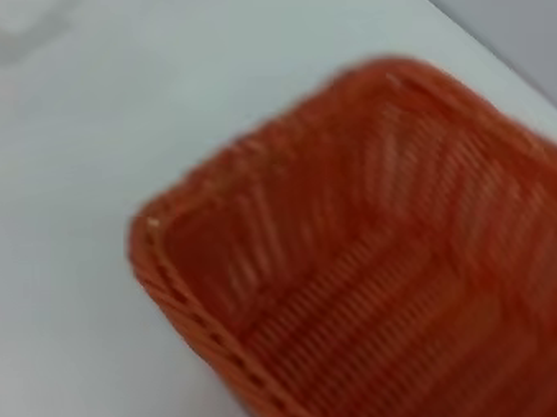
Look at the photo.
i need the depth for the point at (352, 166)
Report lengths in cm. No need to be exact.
Approximately 59 cm
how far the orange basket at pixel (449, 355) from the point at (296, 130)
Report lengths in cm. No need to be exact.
Approximately 15 cm
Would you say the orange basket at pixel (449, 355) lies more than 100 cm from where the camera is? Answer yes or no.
No
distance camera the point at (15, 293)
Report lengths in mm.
Approximately 559 mm
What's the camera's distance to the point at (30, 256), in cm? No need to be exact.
Approximately 58 cm
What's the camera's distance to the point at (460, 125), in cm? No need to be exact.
Approximately 56 cm
